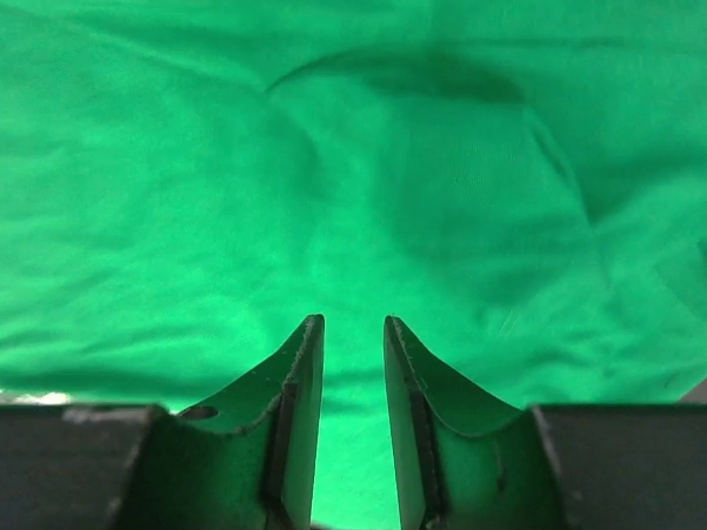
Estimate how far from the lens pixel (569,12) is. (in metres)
0.14
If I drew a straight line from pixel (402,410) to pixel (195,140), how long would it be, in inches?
5
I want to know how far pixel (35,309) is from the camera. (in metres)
0.21
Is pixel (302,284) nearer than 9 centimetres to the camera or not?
No
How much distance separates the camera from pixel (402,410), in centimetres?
10
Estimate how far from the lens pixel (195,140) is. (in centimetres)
17
